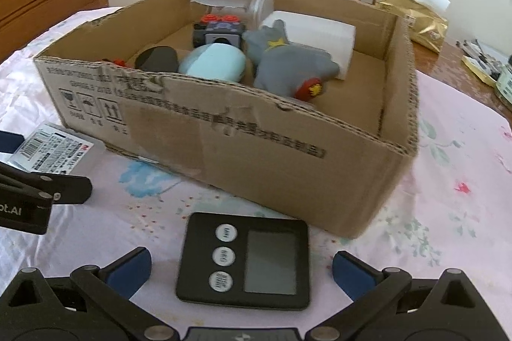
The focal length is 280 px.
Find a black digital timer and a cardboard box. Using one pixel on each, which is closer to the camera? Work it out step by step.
Black digital timer: pixel (236, 260), depth ≈ 14.4 cm
Cardboard box: pixel (326, 167), depth ≈ 11.8 cm
Comparison: 11.8 < 14.4
Answer: cardboard box
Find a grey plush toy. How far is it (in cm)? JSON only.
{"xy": [290, 69], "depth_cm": 17.2}
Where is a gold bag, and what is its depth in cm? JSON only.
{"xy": [426, 27], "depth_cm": 32.7}
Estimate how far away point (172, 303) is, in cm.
13.6
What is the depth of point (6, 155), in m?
0.20
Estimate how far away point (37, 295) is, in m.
0.06
